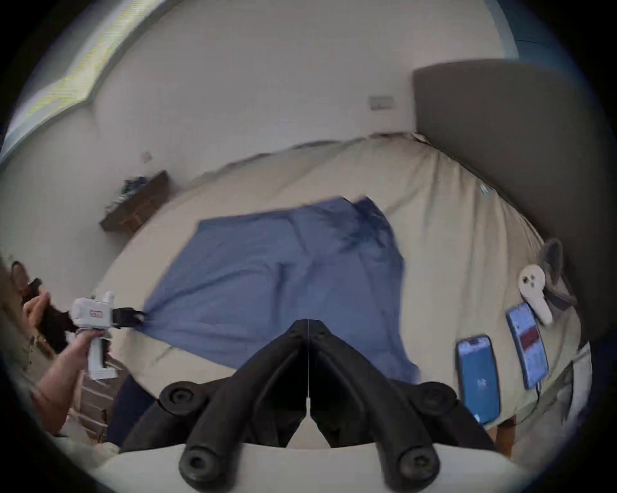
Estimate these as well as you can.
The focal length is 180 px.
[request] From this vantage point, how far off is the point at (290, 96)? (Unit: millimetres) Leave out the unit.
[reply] 966
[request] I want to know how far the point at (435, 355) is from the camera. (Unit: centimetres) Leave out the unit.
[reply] 19.7
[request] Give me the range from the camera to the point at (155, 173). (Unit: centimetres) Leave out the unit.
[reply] 138.8
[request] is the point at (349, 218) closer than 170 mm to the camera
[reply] no
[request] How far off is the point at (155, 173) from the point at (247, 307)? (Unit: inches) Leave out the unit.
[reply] 80.4
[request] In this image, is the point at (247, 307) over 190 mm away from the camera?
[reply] yes
